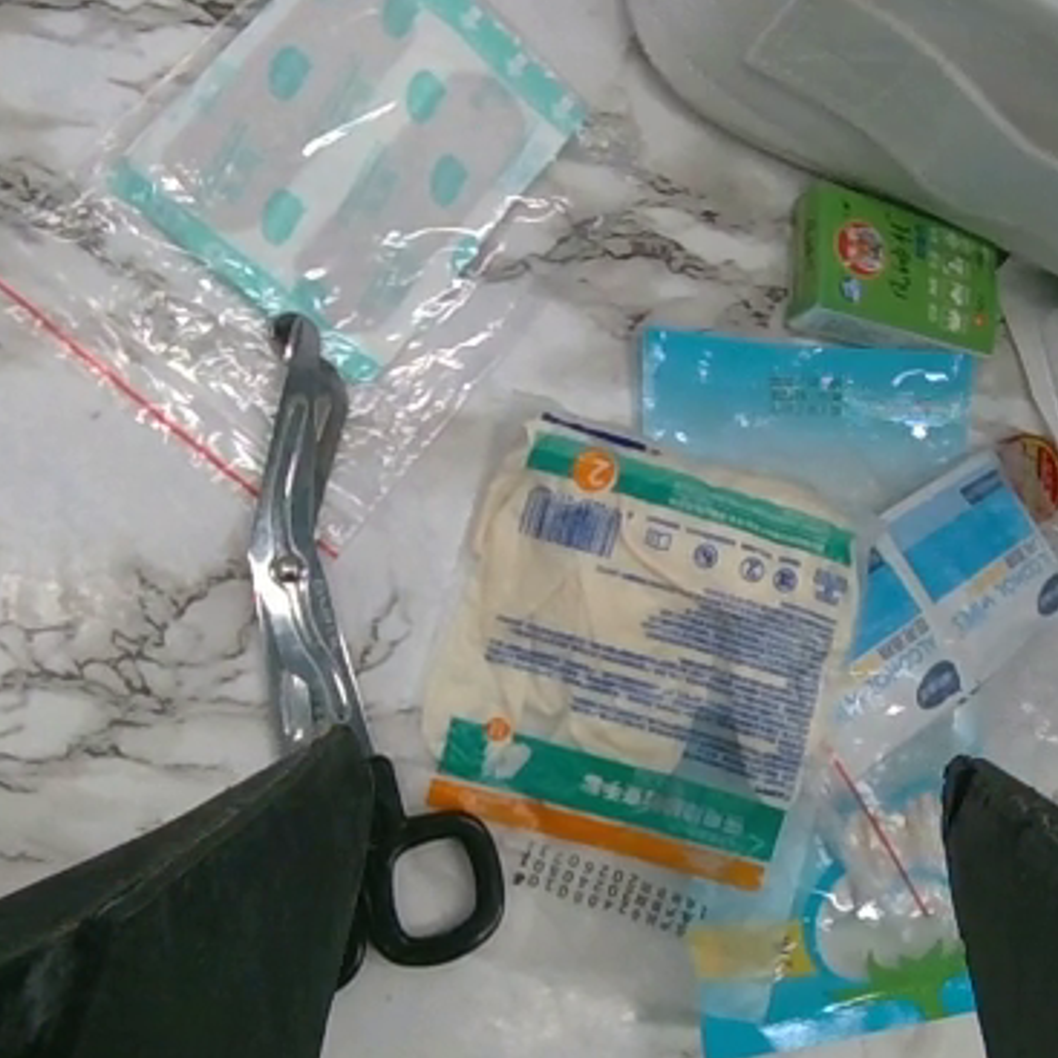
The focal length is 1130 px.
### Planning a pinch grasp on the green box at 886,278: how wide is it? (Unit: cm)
approximately 3.6 cm

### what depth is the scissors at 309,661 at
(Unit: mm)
approximately 242 mm

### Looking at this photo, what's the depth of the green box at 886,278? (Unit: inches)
approximately 11.5 in

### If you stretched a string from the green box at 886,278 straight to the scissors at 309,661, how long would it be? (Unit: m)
approximately 0.173 m

